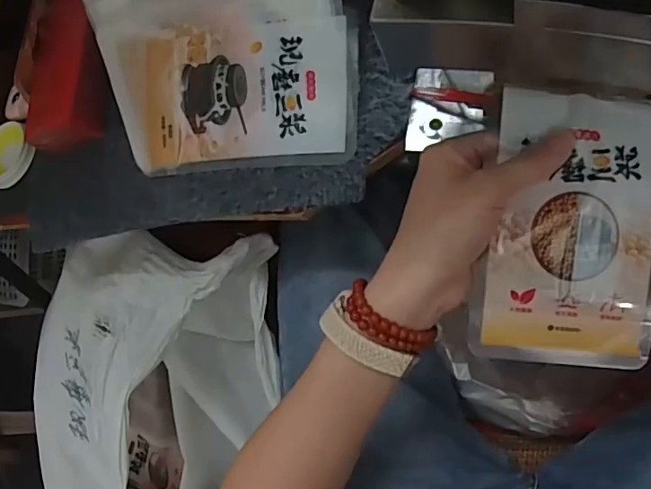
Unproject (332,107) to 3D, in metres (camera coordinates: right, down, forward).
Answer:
(0.001, -0.092, 0.368)

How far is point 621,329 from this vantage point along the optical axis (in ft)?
0.916

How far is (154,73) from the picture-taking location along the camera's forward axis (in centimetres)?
39.0

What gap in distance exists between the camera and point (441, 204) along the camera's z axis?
0.919ft

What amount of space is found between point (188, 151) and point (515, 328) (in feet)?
0.865

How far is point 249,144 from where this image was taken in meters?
0.389

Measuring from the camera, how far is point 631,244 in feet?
0.895

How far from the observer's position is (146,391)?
0.609 m

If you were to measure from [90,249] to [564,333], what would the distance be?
1.381ft

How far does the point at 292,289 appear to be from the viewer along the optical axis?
0.475 m

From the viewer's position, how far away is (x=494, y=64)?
11.90 inches

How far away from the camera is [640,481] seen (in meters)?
0.387

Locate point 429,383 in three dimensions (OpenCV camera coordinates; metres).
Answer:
(0.089, 0.119, 0.458)

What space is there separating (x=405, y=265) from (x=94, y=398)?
345 mm

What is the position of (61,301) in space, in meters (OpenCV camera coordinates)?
(-0.257, 0.040, 0.488)

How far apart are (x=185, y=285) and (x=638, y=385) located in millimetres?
435
